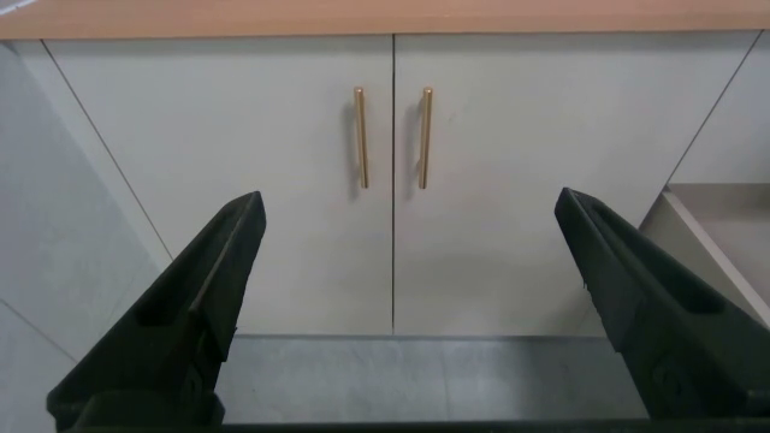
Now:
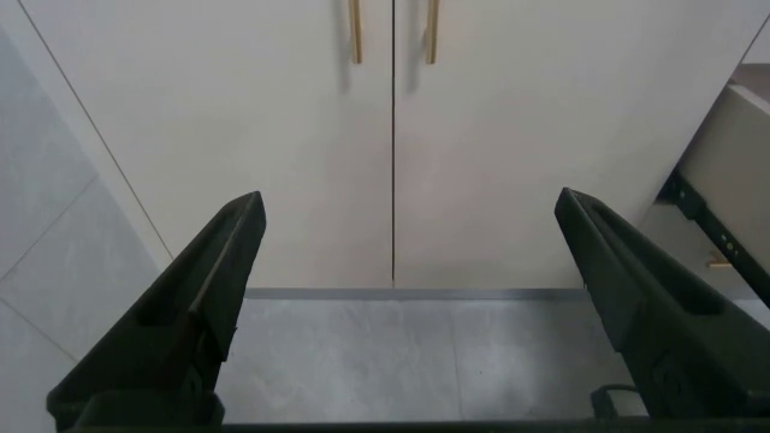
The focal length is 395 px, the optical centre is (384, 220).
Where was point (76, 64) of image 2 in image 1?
[138, 182]
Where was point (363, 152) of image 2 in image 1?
[368, 239]
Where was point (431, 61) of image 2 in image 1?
[423, 186]
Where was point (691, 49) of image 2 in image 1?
[632, 171]
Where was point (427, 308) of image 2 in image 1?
[423, 348]
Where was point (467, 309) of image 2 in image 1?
[457, 349]
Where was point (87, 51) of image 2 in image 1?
[148, 173]
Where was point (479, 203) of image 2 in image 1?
[465, 274]
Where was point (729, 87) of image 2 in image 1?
[667, 194]
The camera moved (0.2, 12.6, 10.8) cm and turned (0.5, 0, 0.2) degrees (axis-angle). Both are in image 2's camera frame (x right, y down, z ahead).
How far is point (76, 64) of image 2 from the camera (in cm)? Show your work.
Match in image 1: (138, 182)
Lens distortion: small
Without the rotation = (138, 182) rotated by (-0.5, 0, -0.2) degrees = (138, 186)
Shift in y = 186 - 64 = 122 px
Pixels from centre = 186 - 220 = -34 px
Depth = (focal length * move down - pixels from centre * move ahead) / shift = (395 * 12.6 - (-34) * 10.8) / 122 = (4977 - (-367.2)) / 122 = 5344.2 / 122 = 43.8 cm
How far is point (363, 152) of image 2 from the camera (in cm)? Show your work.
Match in image 1: (368, 239)
Lens distortion: small
Without the rotation = (368, 239) rotated by (-0.5, 0, -0.2) degrees = (368, 243)
Shift in y = 243 - 152 = 91 px
Pixels from centre = 243 - 220 = 23 px
Depth = (focal length * move down - pixels from centre * move ahead) / shift = (395 * 12.6 - 23 * 10.8) / 91 = (4977 - 248.4) / 91 = 4728.6 / 91 = 52.0 cm
